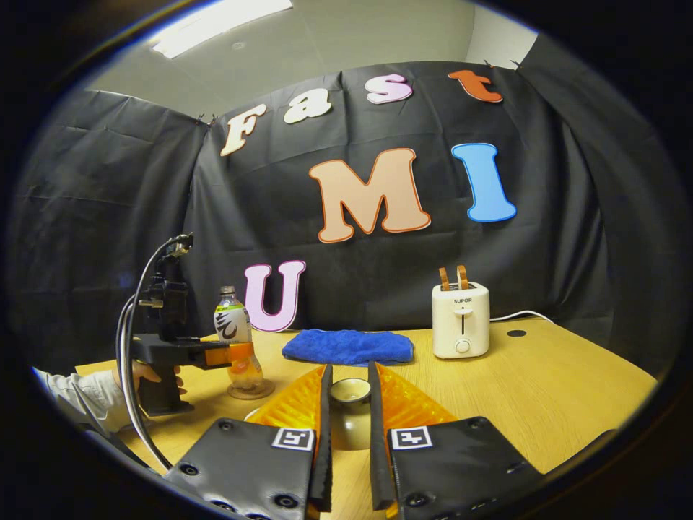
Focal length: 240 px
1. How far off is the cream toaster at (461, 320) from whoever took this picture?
It's 0.397 metres away.
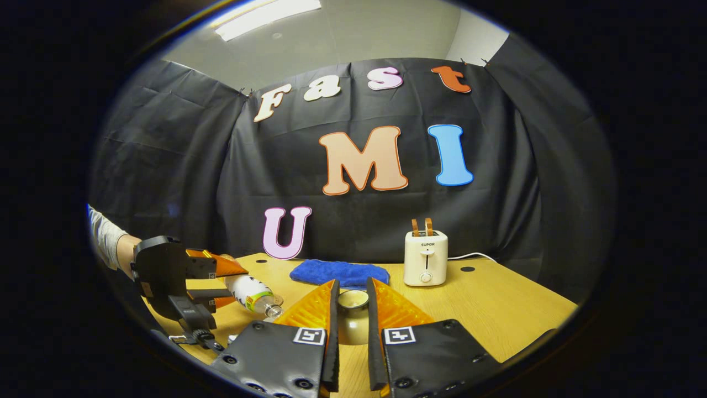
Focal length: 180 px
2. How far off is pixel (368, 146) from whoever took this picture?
It's 0.735 metres away.
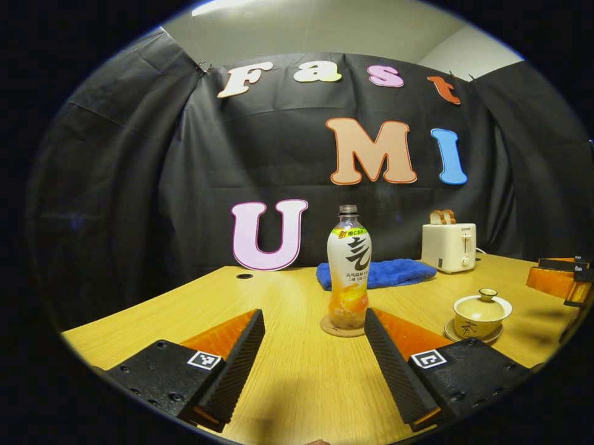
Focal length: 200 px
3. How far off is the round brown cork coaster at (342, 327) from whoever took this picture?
It's 0.251 metres away.
